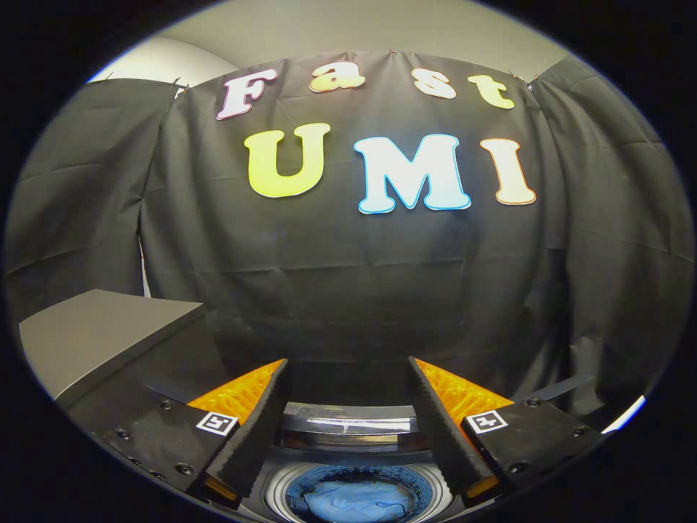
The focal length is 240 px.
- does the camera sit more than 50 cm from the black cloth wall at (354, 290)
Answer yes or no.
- yes
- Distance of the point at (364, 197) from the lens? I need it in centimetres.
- 73.6 cm
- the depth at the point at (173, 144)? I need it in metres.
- 0.677 m
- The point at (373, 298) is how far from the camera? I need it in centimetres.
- 74.7 cm
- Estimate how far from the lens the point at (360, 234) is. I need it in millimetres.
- 745 mm
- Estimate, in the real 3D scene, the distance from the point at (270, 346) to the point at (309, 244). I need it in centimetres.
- 44.4 cm
